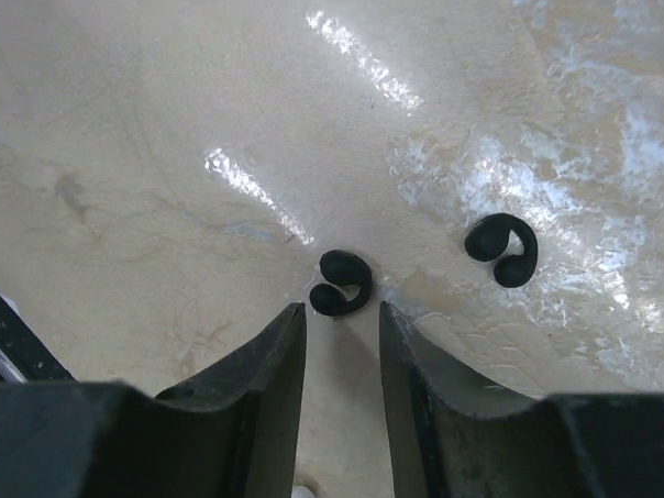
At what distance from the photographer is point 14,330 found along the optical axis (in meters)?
0.22

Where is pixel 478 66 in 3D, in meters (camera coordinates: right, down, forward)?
(0.053, -0.066, 0.156)

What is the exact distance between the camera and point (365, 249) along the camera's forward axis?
6.74 inches

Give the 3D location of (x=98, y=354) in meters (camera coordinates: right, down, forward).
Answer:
(-0.112, 0.051, 0.209)

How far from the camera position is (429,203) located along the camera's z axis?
164 millimetres

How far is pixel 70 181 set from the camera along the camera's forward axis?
0.675ft

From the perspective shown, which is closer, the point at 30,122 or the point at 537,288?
the point at 537,288

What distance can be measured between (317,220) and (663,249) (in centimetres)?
12.5

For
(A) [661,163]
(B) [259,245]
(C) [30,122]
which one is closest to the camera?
(A) [661,163]

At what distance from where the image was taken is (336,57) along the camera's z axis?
0.17 m

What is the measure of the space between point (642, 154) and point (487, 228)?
0.191 ft

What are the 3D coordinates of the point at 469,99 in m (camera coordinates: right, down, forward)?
(0.050, -0.055, 0.157)

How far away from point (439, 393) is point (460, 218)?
0.10 meters

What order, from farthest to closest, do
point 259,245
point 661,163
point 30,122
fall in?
point 30,122 > point 259,245 > point 661,163

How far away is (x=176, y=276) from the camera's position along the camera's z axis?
0.638 feet

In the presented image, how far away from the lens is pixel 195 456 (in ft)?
0.17

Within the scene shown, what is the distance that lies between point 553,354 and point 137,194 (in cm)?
18.5

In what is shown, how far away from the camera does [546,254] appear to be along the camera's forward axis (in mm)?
154

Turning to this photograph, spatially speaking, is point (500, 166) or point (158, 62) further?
point (158, 62)

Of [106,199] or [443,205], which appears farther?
[106,199]

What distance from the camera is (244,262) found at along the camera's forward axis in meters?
0.18

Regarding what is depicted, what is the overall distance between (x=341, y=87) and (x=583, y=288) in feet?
0.39

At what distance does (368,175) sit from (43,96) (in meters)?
0.16
